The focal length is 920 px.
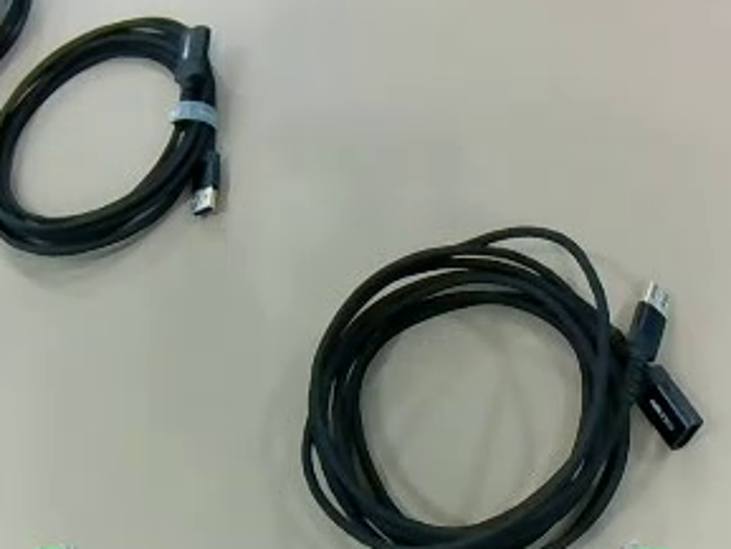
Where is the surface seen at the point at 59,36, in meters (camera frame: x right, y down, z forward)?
(-0.189, -0.154, 0.543)

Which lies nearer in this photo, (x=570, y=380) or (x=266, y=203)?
(x=570, y=380)

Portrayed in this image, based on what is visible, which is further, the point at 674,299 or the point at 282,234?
the point at 282,234

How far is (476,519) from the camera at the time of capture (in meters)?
0.35

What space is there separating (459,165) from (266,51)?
0.445 ft

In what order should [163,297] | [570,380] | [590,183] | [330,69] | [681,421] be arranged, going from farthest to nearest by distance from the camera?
[330,69], [163,297], [590,183], [570,380], [681,421]

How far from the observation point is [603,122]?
41.8 centimetres

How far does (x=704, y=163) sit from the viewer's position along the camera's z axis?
1.300 feet

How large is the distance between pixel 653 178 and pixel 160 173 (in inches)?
9.33

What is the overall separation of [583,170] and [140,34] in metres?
0.26

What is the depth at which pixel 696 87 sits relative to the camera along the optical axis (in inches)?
16.35

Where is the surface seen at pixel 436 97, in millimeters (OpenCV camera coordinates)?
(35, -88, 447)

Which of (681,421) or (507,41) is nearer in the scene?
(681,421)

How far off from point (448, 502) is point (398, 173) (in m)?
0.16

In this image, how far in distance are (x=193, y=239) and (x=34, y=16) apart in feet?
0.78

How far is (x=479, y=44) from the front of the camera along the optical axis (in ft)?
1.49

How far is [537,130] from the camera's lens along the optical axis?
1.392 ft

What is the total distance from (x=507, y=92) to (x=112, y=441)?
0.25 meters

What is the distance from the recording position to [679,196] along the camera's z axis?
0.39 m

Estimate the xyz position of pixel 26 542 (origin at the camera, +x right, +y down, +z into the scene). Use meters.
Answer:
(-0.157, 0.121, 0.388)

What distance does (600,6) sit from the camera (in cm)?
45.0

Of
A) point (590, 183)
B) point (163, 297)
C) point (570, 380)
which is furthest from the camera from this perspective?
point (163, 297)

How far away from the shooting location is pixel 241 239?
1.428 feet
